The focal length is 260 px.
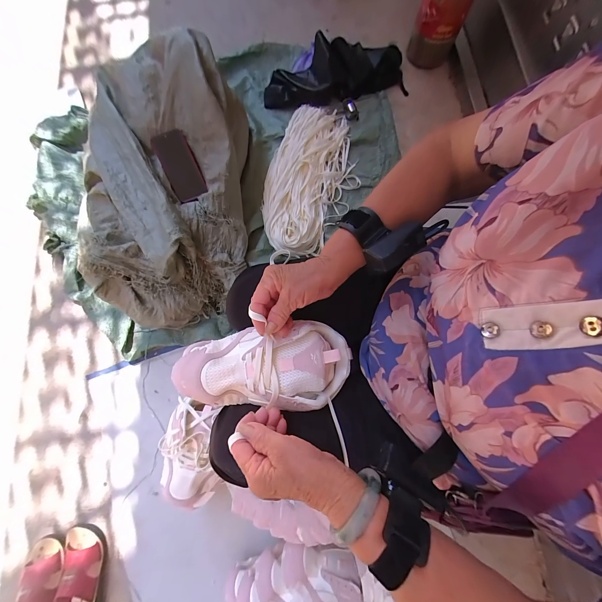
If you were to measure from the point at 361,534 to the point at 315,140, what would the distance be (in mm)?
999

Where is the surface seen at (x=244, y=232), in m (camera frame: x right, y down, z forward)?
(-0.163, -0.196, 0.751)

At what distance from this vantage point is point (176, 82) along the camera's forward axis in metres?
0.603

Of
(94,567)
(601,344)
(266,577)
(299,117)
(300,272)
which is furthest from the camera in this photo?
(299,117)

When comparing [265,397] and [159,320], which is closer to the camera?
[265,397]

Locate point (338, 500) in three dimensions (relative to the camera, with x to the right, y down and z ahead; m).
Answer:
(0.032, 0.171, 0.224)

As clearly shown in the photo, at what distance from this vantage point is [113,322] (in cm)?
77.0

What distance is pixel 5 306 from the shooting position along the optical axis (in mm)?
1384

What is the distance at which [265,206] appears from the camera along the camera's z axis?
33.40 inches

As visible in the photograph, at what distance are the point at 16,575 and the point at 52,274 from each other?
783 millimetres

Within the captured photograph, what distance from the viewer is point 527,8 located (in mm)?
690

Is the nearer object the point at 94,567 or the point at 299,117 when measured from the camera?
the point at 94,567

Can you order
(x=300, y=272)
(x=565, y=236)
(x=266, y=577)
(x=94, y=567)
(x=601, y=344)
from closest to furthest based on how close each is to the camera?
(x=601, y=344) → (x=565, y=236) → (x=300, y=272) → (x=266, y=577) → (x=94, y=567)

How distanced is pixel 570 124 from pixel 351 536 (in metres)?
0.357

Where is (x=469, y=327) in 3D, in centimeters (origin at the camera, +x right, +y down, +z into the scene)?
(14.2, 2.3, 22.0)

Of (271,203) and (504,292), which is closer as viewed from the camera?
(504,292)

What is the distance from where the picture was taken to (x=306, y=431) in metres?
0.336

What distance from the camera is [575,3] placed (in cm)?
62.4

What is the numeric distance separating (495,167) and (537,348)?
0.176 meters

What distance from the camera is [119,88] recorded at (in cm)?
65.7

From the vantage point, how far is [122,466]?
0.698 meters

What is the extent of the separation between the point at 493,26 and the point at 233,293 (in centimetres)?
120.9

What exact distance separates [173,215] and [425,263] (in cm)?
56.3
